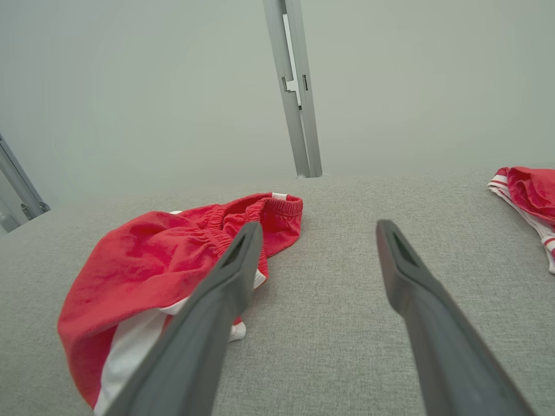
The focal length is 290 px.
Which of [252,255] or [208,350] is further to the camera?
[252,255]

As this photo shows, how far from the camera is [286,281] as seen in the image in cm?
26.7

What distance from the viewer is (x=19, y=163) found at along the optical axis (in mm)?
1046

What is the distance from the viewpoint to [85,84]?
83.9 cm

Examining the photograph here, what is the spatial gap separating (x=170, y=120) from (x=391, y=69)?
1.967 ft

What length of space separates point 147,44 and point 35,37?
1.094 feet

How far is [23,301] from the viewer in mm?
338

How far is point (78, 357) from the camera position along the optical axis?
19.1 cm

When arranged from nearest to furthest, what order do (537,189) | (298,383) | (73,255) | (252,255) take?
(252,255)
(298,383)
(537,189)
(73,255)

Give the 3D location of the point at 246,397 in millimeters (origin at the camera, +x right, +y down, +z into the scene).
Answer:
(-20, 127, 193)

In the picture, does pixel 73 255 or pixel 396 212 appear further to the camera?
pixel 73 255

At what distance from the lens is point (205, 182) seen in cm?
90.9

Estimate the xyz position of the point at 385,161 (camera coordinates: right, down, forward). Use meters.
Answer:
(0.286, -0.123, 0.730)

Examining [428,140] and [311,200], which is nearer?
[311,200]

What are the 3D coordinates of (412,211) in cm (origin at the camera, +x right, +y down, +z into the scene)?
(16.0, 0.5, 32.3)

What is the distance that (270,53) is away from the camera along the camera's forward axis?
26.91 inches

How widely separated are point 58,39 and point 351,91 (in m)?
0.785

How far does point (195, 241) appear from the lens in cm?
23.5

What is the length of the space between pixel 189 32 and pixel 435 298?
81.6 cm

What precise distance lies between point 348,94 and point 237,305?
2.250ft

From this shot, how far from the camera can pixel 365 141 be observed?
2.358ft

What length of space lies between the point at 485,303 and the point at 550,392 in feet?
0.219

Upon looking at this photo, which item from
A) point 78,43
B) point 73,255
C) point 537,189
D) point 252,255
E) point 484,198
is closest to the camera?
point 252,255
